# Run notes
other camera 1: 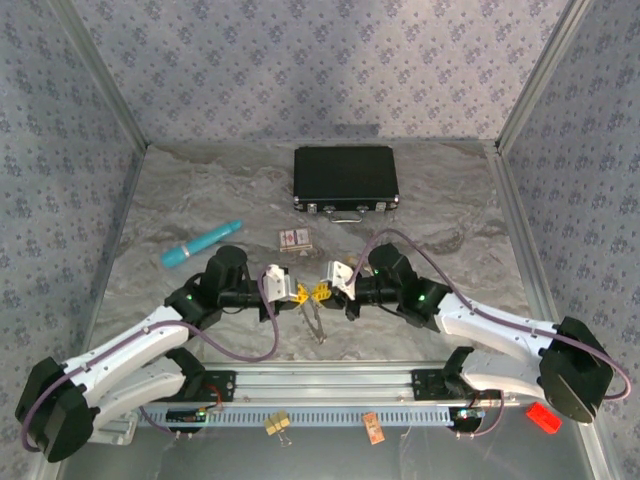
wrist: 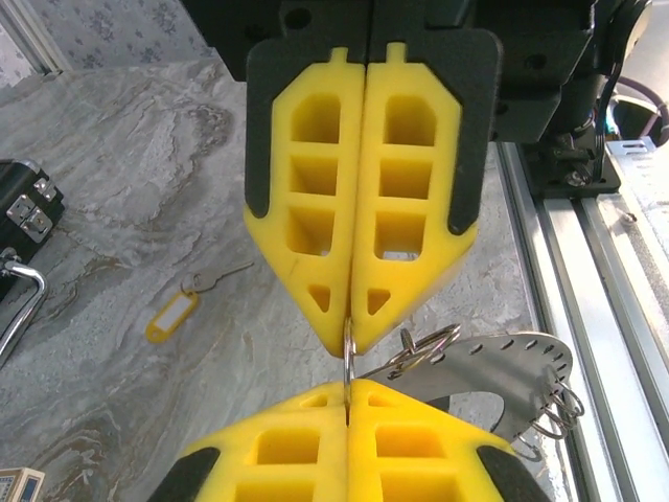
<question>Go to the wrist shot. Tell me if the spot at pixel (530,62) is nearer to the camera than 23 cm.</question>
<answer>Yes</answer>
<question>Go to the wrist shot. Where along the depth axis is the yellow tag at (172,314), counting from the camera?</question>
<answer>31.8 cm</answer>
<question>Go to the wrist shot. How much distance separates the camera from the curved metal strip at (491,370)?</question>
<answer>12.7 cm</answer>
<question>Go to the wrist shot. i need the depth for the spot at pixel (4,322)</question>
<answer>33.5 cm</answer>
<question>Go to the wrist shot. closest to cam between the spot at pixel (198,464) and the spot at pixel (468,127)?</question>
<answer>The spot at pixel (198,464)</answer>
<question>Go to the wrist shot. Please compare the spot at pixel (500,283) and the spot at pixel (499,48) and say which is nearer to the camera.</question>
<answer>The spot at pixel (499,48)</answer>
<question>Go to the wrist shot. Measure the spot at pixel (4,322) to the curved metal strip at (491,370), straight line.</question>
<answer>38.6 cm</answer>
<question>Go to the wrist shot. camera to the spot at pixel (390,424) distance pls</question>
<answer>7.1 cm</answer>
